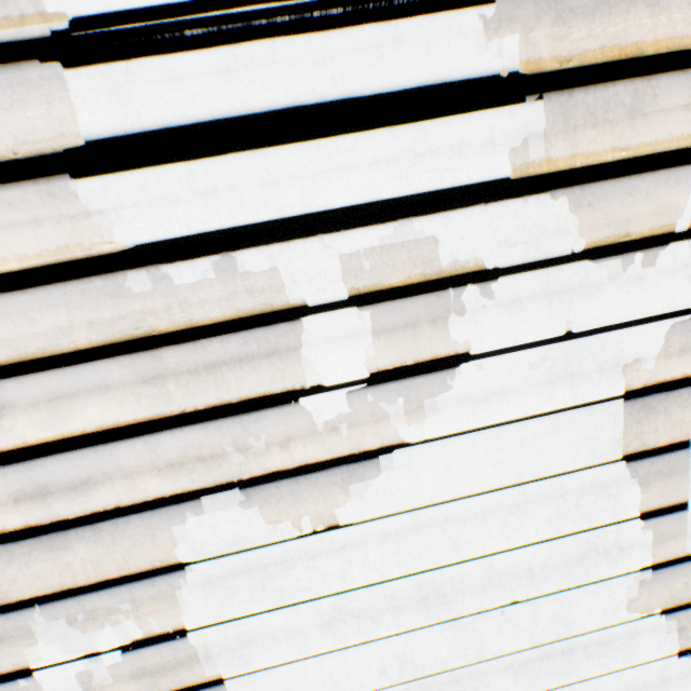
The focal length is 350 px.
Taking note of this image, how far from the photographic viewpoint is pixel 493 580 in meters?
1.21

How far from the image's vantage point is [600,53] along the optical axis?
0.89m

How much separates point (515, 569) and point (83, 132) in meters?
1.80

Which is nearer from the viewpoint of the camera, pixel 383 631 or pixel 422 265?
pixel 422 265

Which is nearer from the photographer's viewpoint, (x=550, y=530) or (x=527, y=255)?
(x=527, y=255)

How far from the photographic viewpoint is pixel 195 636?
1.13m

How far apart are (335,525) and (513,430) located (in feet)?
2.09

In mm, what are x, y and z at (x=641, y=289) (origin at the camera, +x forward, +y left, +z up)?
(1037, -890, 167)

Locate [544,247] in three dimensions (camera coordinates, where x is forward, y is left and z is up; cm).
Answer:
(98, -57, 28)

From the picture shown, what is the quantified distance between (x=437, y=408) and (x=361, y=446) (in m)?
0.26

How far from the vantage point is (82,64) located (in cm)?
78

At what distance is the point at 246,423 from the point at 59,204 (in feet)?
2.34

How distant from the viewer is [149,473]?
100 centimetres

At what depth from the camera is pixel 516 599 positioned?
4.05 feet

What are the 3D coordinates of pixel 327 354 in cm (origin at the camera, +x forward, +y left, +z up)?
(98, 5, -3)

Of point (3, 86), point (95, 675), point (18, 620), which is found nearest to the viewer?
point (3, 86)

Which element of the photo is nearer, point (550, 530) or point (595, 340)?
point (595, 340)

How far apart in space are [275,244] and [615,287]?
1.00 meters

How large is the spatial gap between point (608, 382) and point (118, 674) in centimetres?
184

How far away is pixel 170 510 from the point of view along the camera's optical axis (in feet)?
3.36

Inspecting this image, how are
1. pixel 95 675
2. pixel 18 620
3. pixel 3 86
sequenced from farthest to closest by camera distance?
pixel 95 675, pixel 18 620, pixel 3 86

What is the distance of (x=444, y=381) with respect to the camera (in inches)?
40.6

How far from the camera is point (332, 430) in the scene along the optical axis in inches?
40.4
